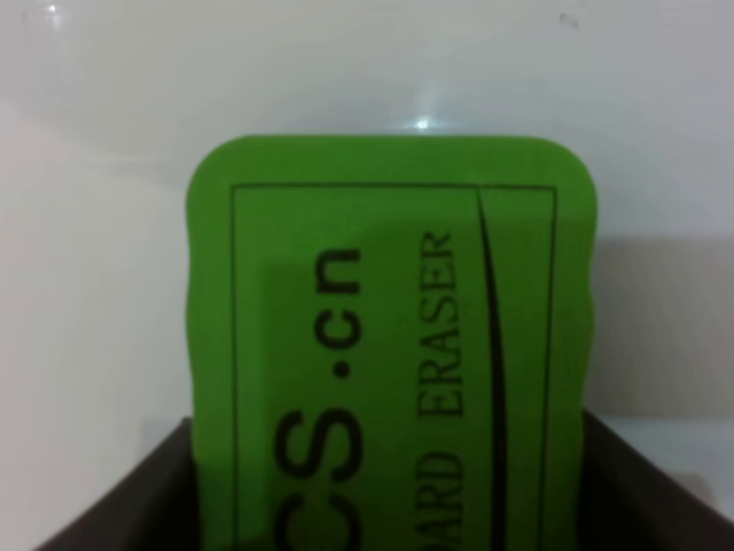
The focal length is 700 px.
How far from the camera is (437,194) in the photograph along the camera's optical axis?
8.7 centimetres

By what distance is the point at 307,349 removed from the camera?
0.294ft

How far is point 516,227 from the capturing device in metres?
0.088

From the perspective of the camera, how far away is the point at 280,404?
0.091 metres

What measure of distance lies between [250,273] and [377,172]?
0.020m

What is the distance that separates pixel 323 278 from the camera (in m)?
0.088

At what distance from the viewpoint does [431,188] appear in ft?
0.284

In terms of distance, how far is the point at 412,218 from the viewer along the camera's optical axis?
0.087m

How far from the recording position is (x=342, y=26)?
0.373 ft

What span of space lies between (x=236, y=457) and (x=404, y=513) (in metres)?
0.023

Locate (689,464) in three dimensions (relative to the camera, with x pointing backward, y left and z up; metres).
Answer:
(-0.124, -0.056, -0.033)

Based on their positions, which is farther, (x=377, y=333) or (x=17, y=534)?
(x=17, y=534)

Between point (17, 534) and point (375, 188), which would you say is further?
point (17, 534)

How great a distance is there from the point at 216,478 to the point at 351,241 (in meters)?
0.036

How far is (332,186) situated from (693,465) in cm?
8.5

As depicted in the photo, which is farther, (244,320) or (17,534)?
(17,534)

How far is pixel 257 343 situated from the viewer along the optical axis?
0.089 metres

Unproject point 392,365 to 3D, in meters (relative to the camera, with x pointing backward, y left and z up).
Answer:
(-0.090, -0.003, -0.011)

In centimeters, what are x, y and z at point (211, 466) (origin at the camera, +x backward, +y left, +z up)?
(-9.2, 2.1, -2.5)

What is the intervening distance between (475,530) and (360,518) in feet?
0.051

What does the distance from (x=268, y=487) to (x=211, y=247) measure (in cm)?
3.3
